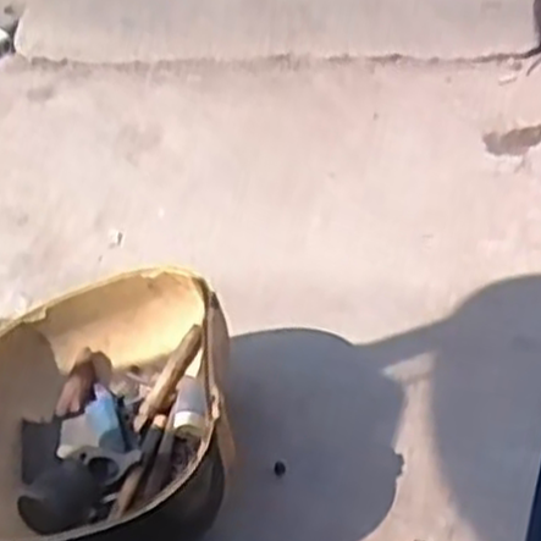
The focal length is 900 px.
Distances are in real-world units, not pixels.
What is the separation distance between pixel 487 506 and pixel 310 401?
0.283 meters

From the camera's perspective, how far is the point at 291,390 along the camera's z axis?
1.156 metres

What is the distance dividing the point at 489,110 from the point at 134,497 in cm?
105.6

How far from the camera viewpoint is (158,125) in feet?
6.102

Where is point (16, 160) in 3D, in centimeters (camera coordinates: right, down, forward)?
(-47.1, -20.0, 178.5)

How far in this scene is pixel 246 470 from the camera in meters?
1.052

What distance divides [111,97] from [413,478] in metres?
1.214

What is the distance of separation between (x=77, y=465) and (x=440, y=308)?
22.22 inches

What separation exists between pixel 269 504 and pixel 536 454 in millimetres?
319

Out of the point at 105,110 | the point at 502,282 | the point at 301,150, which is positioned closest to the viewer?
the point at 502,282

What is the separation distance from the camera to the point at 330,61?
2.017 metres

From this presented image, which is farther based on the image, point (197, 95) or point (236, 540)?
point (197, 95)

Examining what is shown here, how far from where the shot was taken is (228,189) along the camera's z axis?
1.618 meters

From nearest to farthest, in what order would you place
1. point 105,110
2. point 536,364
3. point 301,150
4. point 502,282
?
point 536,364, point 502,282, point 301,150, point 105,110

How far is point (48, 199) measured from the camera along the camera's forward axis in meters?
1.660

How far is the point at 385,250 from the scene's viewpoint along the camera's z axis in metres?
1.404

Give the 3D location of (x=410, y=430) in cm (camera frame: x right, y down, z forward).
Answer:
(17.3, 19.7, 108.4)

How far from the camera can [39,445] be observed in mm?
1136

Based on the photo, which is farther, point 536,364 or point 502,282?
point 502,282

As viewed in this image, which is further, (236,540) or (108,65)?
(108,65)

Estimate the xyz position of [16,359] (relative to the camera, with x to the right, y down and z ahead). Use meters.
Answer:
(-0.308, 0.111, 1.132)

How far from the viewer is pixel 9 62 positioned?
2.163 m

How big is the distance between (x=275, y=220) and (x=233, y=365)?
389 millimetres
